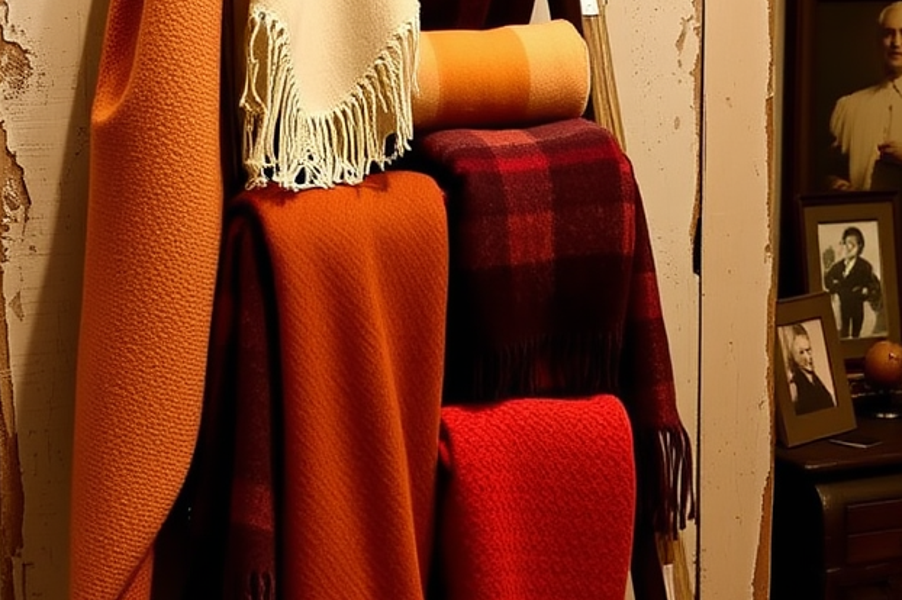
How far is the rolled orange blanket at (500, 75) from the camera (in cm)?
247.1
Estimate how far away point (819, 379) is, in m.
3.174
